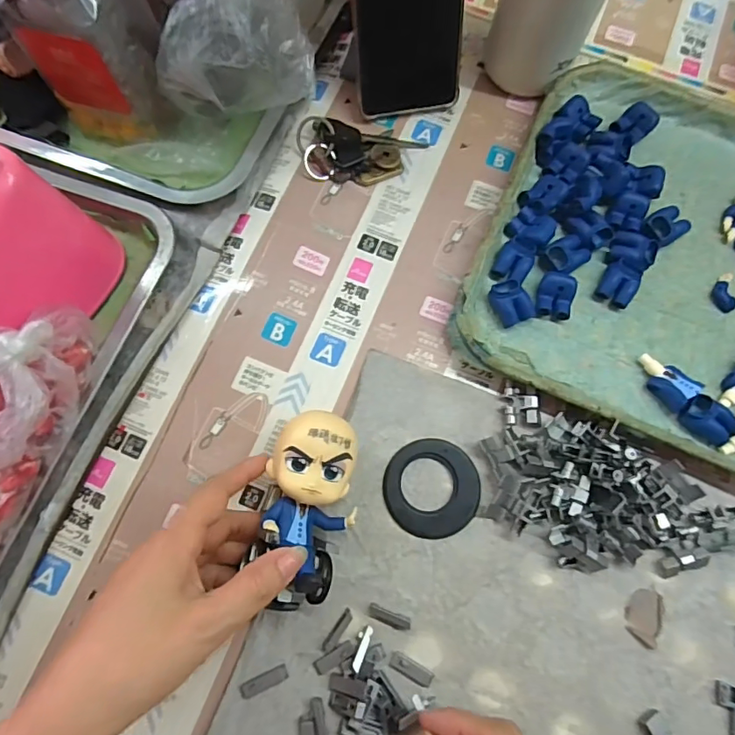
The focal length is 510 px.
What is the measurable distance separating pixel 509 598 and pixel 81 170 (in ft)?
1.326

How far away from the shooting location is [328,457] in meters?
0.279

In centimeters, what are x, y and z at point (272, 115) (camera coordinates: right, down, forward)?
(-7.0, -18.7, 37.6)

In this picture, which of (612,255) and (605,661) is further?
(612,255)

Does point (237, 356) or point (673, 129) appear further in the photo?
point (673, 129)

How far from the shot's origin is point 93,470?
0.317 meters

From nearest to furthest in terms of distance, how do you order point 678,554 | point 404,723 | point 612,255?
point 404,723 < point 678,554 < point 612,255

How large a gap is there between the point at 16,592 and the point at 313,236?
0.288 meters

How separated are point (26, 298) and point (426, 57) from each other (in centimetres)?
34.2

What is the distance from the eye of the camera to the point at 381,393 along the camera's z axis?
335 millimetres

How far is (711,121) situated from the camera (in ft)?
1.251

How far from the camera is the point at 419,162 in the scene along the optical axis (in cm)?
38.6

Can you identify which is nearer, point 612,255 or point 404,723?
point 404,723

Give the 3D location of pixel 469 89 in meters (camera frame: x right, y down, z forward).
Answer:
(0.080, -0.219, 0.401)

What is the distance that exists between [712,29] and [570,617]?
47.7 centimetres

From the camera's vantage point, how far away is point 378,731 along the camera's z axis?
0.907 ft

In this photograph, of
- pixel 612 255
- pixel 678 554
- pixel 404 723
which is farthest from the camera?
pixel 612 255

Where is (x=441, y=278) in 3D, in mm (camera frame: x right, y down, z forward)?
(52, -63, 360)

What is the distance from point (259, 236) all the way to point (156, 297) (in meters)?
0.084

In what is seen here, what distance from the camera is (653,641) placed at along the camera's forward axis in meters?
0.292

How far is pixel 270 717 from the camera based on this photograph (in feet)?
0.923

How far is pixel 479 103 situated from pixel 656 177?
143 millimetres

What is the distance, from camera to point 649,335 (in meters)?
0.346
